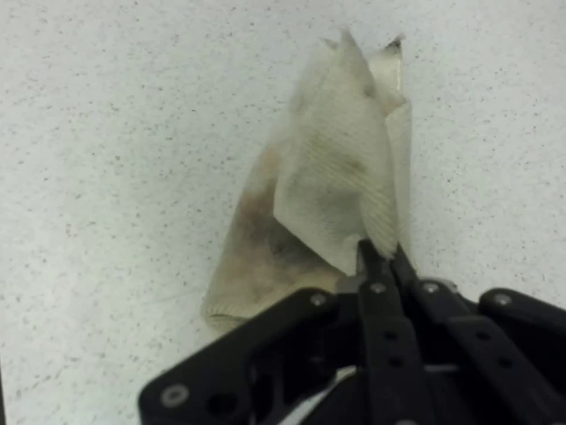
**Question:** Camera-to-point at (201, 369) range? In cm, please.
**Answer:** 9.4

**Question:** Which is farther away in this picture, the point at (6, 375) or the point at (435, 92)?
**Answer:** point at (435, 92)

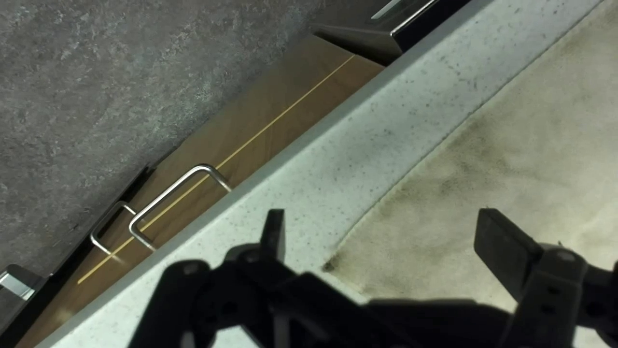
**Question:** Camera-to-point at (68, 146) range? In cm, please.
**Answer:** 108.6

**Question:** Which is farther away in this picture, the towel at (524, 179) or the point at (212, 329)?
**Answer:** towel at (524, 179)

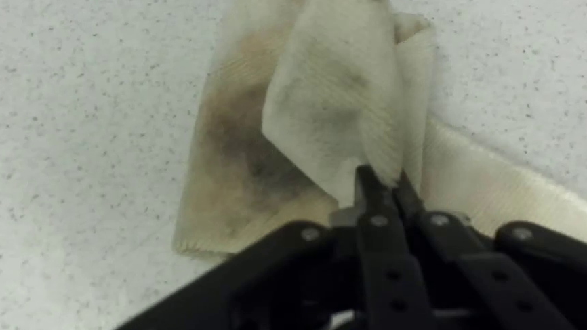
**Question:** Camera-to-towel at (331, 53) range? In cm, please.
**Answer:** 16.8

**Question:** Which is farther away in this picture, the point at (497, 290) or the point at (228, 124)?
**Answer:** point at (228, 124)

